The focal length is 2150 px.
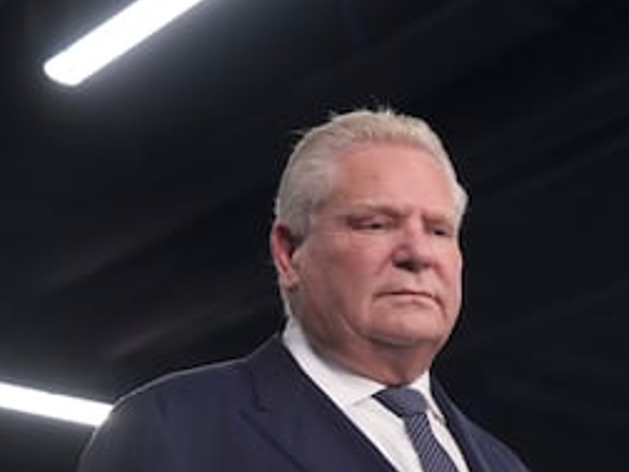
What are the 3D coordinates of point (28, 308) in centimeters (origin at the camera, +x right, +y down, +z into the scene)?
(-107, 27, 820)

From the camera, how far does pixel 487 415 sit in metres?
9.93

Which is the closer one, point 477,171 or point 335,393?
point 335,393

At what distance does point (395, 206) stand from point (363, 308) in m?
0.10

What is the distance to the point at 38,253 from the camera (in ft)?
26.0

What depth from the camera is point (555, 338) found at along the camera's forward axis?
9276mm

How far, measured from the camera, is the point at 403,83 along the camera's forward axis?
681 centimetres

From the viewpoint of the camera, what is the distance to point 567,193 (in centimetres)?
835

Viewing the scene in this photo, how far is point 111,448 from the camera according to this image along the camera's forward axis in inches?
71.2

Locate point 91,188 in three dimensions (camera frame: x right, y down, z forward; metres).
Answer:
(-0.86, -0.18, 8.43)

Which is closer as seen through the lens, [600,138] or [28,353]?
[600,138]

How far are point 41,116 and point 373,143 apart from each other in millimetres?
6313

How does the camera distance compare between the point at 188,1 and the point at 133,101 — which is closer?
the point at 188,1

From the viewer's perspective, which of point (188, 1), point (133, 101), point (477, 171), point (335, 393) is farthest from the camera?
point (133, 101)

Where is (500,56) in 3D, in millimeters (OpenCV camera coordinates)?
(582, -563, 6751)

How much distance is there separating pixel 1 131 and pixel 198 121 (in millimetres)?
753

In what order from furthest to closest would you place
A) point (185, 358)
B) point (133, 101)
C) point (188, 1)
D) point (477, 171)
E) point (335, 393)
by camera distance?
point (185, 358) > point (133, 101) > point (477, 171) > point (188, 1) > point (335, 393)

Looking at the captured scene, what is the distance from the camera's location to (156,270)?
794 cm

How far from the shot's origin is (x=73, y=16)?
21.5 feet

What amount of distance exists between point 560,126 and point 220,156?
132cm

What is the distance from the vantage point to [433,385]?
202cm

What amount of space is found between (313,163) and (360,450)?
0.94 feet

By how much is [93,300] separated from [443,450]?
6370 millimetres
